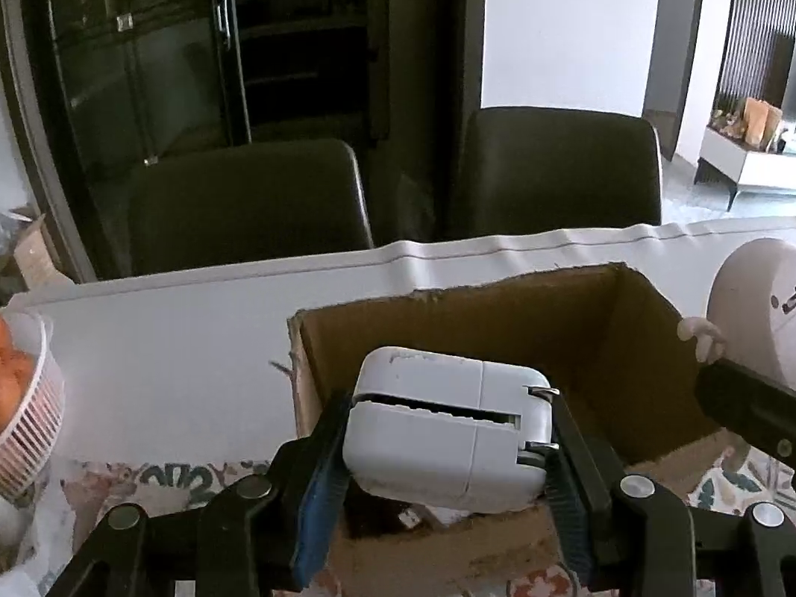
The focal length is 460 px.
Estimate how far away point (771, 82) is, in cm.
219.1
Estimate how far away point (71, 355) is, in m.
0.409
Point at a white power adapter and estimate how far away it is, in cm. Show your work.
Location: (450, 432)
Opposite edges: (349, 416), (549, 448)
Apparent size = √((549 − 349)² + (448 − 416)²) = 203 px
True size ≈ 4.3 cm
Distance from the camera = focal length × true size ÷ apparent size = 460 × 4.3 ÷ 203 = 9.7 cm
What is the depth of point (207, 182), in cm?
56.6
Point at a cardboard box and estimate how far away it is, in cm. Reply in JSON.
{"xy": [596, 328], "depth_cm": 33.8}
